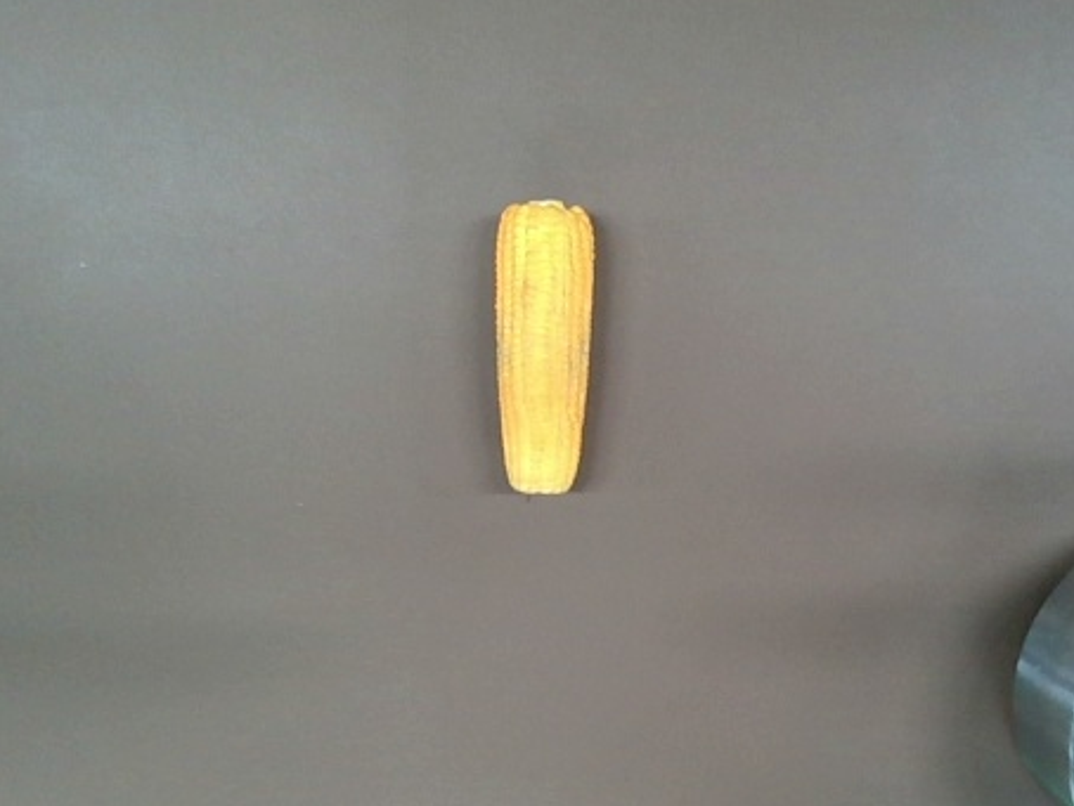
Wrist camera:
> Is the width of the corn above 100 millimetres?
no
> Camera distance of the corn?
469 millimetres
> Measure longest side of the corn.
152 millimetres
